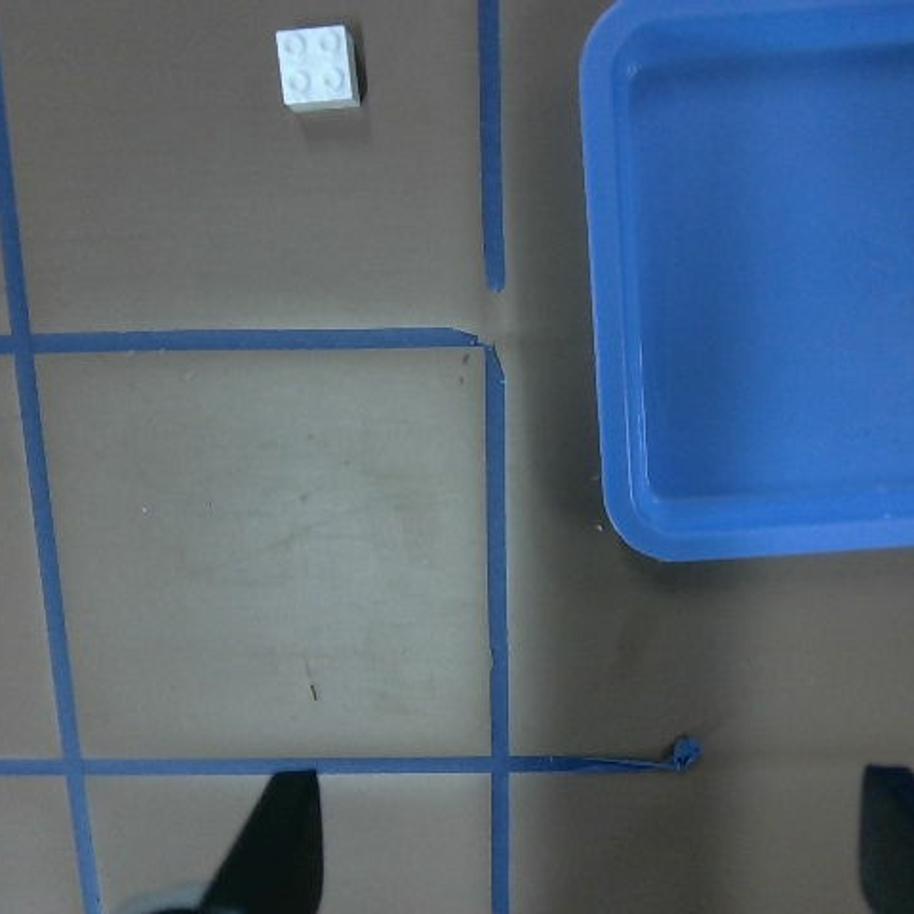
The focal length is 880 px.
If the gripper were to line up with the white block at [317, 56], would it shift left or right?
Left.
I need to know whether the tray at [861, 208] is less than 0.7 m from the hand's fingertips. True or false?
True.
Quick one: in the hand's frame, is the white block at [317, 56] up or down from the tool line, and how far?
Up: 0.217 m.
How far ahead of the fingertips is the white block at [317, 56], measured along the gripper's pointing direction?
0.279 m.
